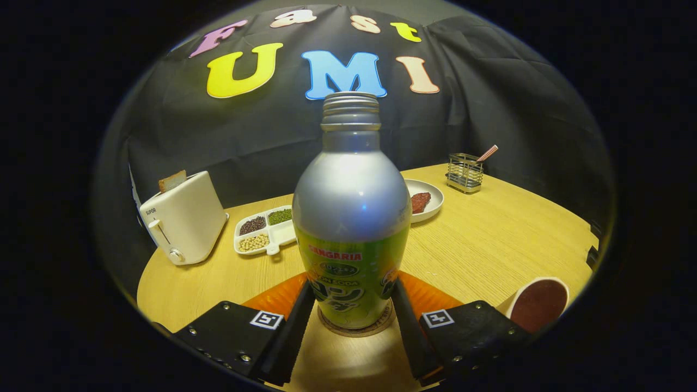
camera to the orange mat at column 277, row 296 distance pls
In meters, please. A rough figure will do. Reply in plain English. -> In this image, the depth of the orange mat at column 277, row 296 is roughly 0.09 meters.
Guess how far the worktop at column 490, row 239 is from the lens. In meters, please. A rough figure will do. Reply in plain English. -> The worktop at column 490, row 239 has a depth from the camera of 0.23 meters.
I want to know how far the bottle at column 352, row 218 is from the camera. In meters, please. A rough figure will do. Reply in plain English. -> Seen from the camera, the bottle at column 352, row 218 lies at a depth of 0.07 meters.
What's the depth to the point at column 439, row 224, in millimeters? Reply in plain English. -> In camera coordinates, the point at column 439, row 224 has a depth of 291 millimeters.
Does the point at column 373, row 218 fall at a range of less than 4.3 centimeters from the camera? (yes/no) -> no
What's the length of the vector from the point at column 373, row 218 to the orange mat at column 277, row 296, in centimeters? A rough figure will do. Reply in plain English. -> Going straight from the point at column 373, row 218 to the orange mat at column 277, row 296 covers 9 centimeters.
